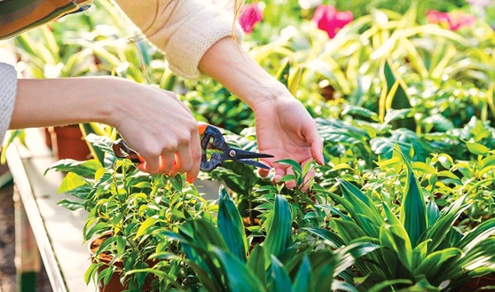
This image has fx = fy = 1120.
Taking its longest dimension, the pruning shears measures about 0.2 metres.
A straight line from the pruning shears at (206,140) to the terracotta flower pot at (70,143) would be 0.6 metres long.
